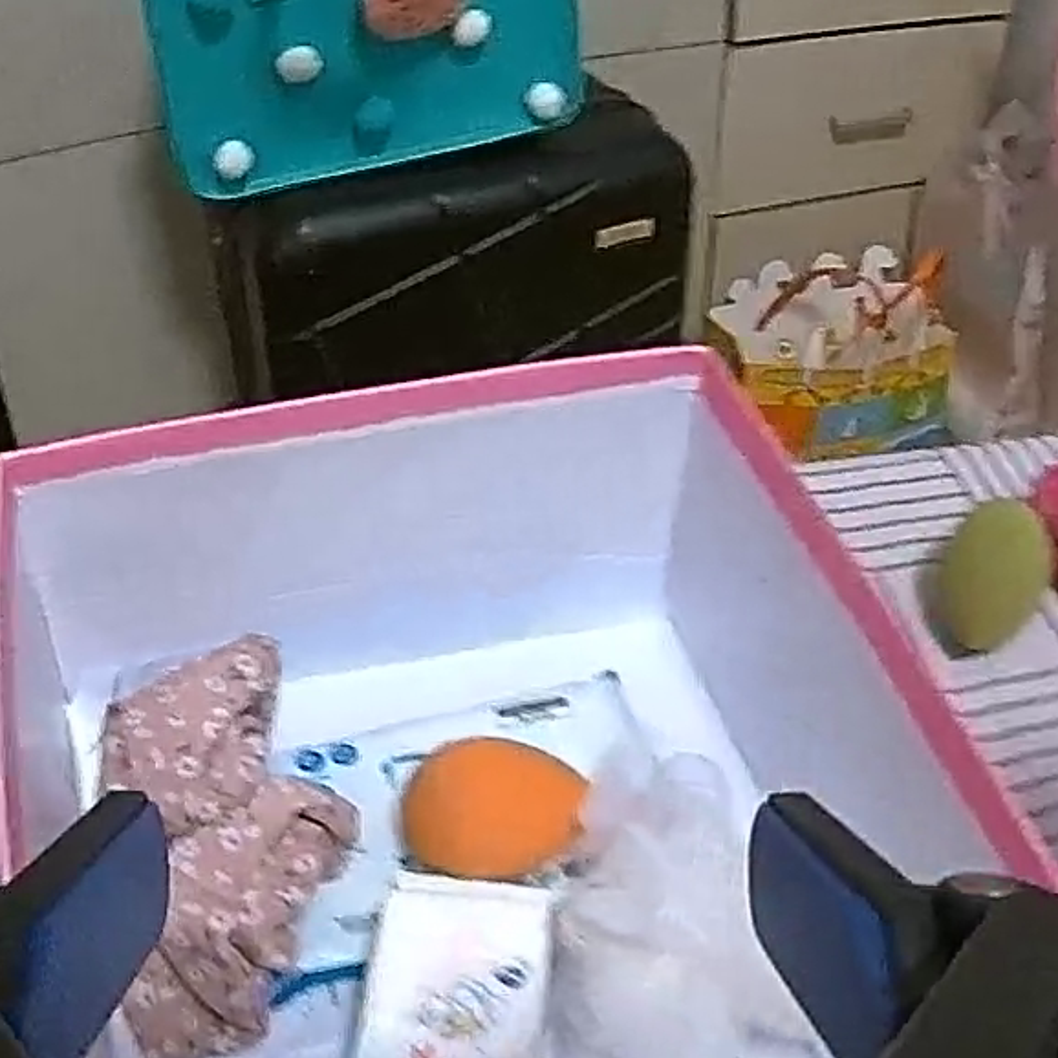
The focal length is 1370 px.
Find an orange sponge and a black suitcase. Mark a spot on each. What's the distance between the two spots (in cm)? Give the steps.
Orange sponge: at (484, 811), depth ≈ 33.2 cm
Black suitcase: at (555, 242), depth ≈ 96.5 cm
Offset in the image plane ≈ 27.2 cm
Depth offset = 96.5 - 33.2 = 63.3 cm
Straight-line distance = sqrt(offset in the image plane^2 + depth offset^2) = sqrt(27.2^2 + 63.3^2) = 68.9 cm
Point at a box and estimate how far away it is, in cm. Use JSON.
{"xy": [432, 548], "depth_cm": 39.5}
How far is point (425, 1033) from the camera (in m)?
0.303
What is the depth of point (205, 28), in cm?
81.7
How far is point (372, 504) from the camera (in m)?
0.381
